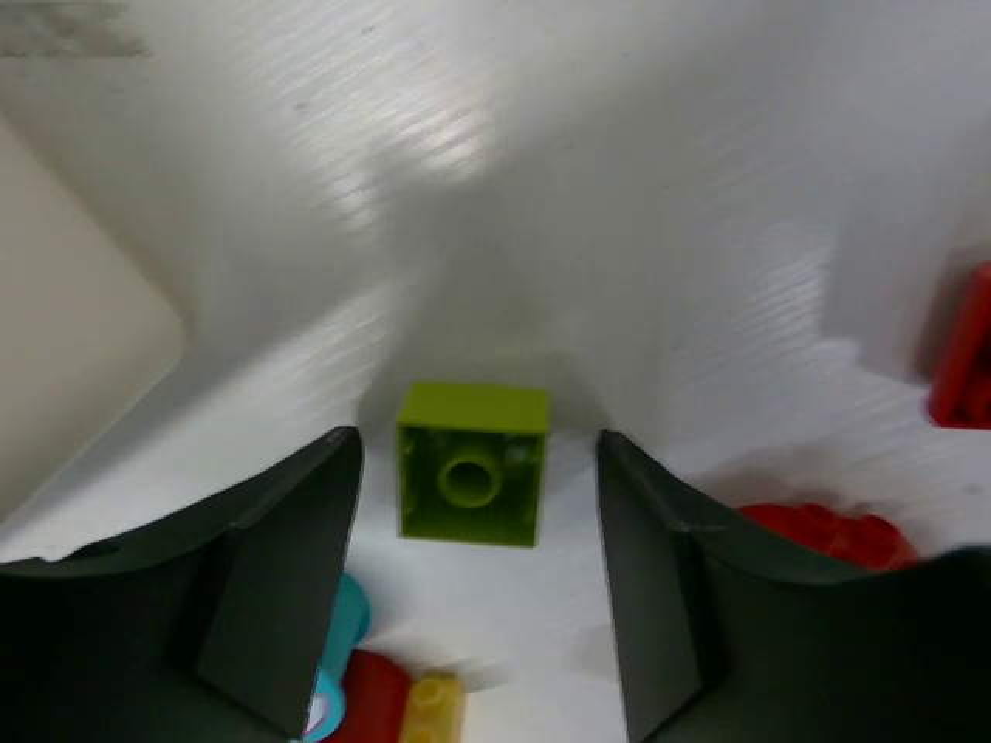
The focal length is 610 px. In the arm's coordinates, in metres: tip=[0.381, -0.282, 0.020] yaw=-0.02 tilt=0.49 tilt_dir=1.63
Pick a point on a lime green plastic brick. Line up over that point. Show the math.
Lime green plastic brick: at (473, 440)
Spot straight below the gripper: (470, 445)
Error right in the image ≈ 0.002 m
Error up in the image ≈ 0.008 m
Image right, in the arm's axes = (cos(yaw), sin(yaw)) = (cos(-0.02), sin(-0.02)) = (1.000, -0.020)
Image up, in the arm's axes = (-sin(yaw), cos(yaw)) = (0.020, 1.000)
Move = error right × image right + error up × image up = 0.002 × (1.000, -0.020) + 0.008 × (0.020, 1.000) = (0.002, 0.008) m
Goal = tip + move = (0.381, -0.282) + (0.002, 0.008) = (0.383, -0.274) m
Distance to move = √(0.002² + 0.008²) = 0.008 m
Lined up before moving (within 0.02 m)? 0.008 < 0.02, so yes
